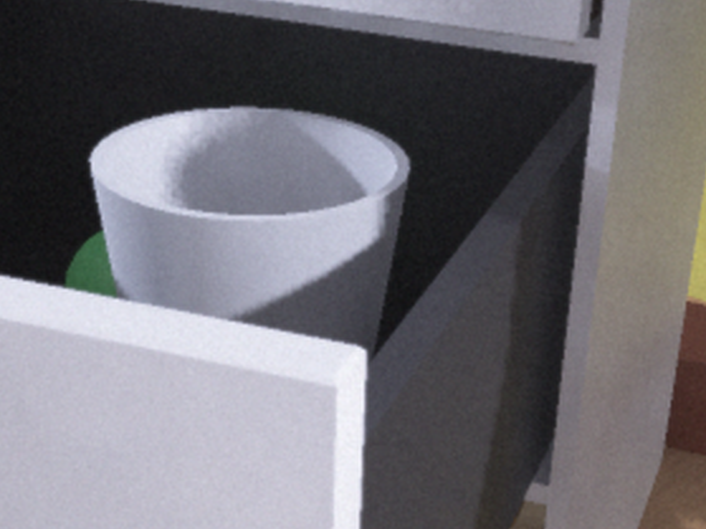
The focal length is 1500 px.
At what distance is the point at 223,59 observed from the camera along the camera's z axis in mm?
471

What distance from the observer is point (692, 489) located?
0.63 metres

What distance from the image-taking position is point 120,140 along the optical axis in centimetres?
37.2

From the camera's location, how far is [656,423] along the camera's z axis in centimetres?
59.2

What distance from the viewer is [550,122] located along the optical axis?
1.447ft

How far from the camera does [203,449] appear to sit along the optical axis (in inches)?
8.75

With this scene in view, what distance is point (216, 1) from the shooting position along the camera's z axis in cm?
37.4
